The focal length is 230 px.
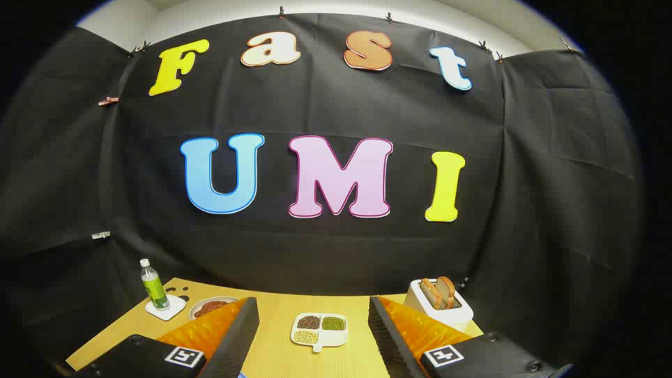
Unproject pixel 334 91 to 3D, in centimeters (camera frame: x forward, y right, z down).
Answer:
(77.1, 0.0, -41.1)

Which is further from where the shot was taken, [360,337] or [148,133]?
[148,133]

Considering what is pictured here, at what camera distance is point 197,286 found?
0.737 metres

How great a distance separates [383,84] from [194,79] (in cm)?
76.5

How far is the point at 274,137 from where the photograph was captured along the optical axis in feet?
2.525

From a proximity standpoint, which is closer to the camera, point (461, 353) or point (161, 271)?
point (461, 353)

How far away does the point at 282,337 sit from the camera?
19.36 inches

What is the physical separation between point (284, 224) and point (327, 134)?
394 millimetres

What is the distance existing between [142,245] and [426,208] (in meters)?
1.289

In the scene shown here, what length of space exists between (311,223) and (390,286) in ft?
1.469

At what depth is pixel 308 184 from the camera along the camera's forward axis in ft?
2.605

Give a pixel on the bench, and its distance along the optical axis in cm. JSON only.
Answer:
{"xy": [285, 370], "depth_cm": 35.1}

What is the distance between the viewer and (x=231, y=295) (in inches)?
27.70

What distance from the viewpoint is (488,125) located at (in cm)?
82.6

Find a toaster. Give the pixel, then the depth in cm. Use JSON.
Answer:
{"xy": [439, 300], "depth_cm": 43.0}

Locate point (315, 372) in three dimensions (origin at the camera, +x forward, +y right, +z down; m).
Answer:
(0.352, -0.036, 0.472)

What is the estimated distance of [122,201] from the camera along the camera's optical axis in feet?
2.331

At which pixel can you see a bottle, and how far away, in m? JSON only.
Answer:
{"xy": [153, 287], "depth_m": 0.487}

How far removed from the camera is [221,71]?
2.387 feet

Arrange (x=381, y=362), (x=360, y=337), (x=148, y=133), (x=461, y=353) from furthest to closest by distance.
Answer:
(x=148, y=133) → (x=360, y=337) → (x=381, y=362) → (x=461, y=353)
